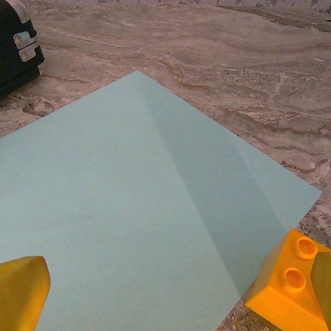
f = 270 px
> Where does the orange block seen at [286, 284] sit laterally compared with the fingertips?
right: 43 mm
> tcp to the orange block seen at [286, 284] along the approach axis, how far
about 8 mm
